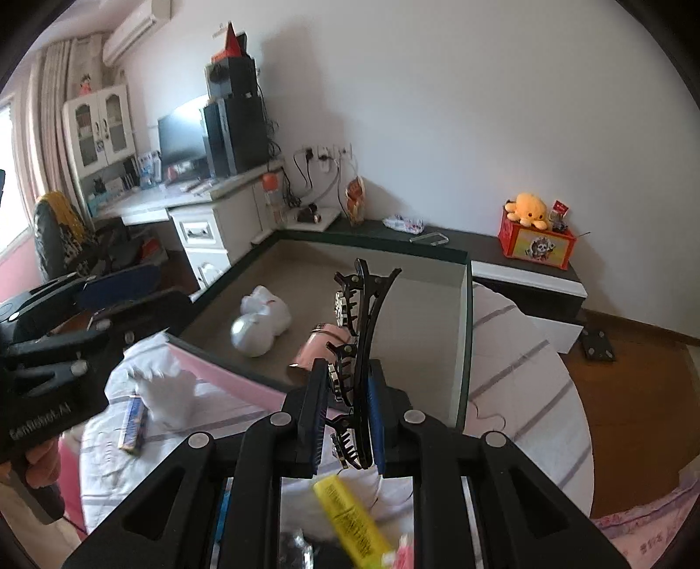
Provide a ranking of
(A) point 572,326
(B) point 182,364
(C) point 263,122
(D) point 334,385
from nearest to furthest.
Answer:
(D) point 334,385 → (B) point 182,364 → (A) point 572,326 → (C) point 263,122

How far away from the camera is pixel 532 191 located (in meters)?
0.92

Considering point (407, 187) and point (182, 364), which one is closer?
point (182, 364)

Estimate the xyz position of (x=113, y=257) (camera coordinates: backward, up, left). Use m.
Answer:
(-1.319, 0.291, 1.565)

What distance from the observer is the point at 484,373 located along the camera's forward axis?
23.1 centimetres

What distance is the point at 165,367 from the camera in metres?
0.26

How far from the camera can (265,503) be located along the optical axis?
0.04 meters

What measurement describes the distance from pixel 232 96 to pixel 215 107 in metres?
0.09

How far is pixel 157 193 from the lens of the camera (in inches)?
45.69

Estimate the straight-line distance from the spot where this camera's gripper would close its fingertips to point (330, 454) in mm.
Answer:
105

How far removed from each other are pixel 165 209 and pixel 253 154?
476mm

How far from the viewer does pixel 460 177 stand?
1.02 m

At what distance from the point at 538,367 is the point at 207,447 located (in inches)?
11.58

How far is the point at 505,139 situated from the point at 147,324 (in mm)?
1272

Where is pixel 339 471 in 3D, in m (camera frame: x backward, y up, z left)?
(-0.176, -0.131, 0.004)

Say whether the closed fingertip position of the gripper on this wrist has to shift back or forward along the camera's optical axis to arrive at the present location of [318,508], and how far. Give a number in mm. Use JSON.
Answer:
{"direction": "forward", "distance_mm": 23}

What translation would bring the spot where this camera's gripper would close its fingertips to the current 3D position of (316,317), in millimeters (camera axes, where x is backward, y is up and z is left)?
(-180, 16, 33)

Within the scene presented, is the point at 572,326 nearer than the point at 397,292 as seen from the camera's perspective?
No

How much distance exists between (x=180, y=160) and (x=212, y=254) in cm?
76.4

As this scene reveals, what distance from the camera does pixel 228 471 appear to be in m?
0.06

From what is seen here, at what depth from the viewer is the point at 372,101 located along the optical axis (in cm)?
93.7

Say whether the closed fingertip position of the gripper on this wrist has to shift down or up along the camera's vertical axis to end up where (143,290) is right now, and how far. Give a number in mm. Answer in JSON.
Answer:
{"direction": "up", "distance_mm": 42}

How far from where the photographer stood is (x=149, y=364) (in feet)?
0.85

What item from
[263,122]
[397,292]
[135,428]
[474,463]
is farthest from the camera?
[263,122]

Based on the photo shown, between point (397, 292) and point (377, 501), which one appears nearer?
point (377, 501)

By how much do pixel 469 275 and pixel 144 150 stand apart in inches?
93.86

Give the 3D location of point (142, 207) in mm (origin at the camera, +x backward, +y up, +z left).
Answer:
(-1015, 462, 1009)
